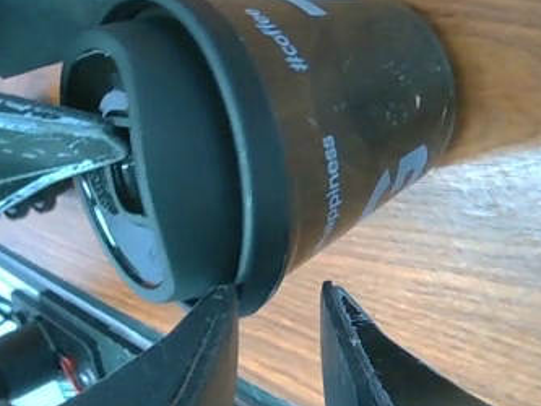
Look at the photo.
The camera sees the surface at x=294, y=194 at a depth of 13.8 cm.
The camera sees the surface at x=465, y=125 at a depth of 20.4 cm.
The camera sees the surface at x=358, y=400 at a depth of 7.9 cm.
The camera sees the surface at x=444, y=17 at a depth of 19.7 cm.
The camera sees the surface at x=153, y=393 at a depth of 8.1 cm.
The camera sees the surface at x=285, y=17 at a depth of 15.6 cm.
